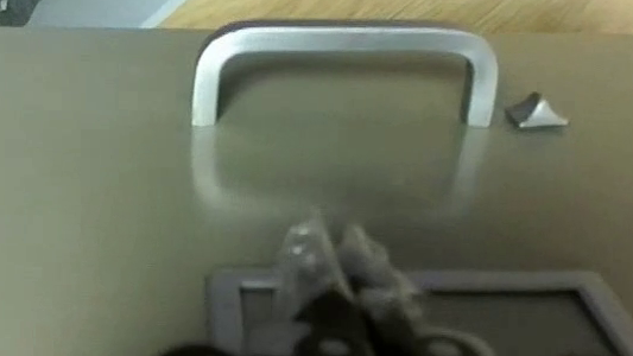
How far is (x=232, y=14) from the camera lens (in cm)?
49.0

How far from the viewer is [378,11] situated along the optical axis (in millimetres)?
502

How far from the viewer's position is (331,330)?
134 millimetres

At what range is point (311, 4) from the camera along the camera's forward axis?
49.4 centimetres
